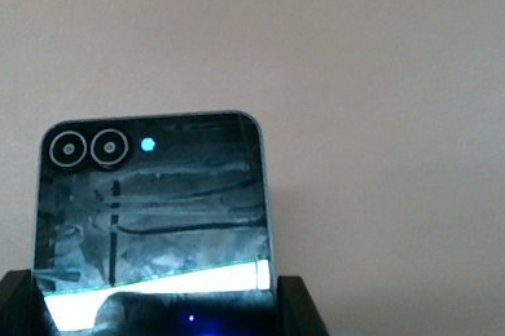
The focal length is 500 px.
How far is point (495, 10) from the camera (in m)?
0.306
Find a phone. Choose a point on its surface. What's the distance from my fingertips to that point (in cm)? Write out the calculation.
Where the fingertips would meet: at (159, 294), depth ≈ 16.4 cm
Phone: at (153, 303), depth ≈ 14.3 cm
Forward = object depth - fingertip depth = 14.3 - 16.4 = -2.1 cm
Right of the fingertips ≈ 0.0 cm
Down from the fingertips ≈ -0.5 cm
Total distance = sqrt(forward^2 + right^2 + down^2) = sqrt((-2.1)^2 + 0.0^2 + (-0.5)^2) = 2.2 cm
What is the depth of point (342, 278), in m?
0.265
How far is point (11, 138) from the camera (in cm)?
28.0
